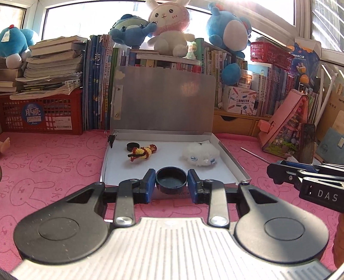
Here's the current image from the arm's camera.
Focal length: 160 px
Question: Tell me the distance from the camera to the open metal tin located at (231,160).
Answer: The photo places the open metal tin located at (231,160) at a depth of 383 mm.

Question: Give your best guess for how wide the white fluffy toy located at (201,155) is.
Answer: The white fluffy toy located at (201,155) measures 60 mm across.

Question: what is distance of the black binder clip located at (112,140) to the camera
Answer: The camera sees the black binder clip located at (112,140) at a depth of 371 mm.

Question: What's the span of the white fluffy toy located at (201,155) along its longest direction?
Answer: The estimated length of the white fluffy toy located at (201,155) is 94 mm.

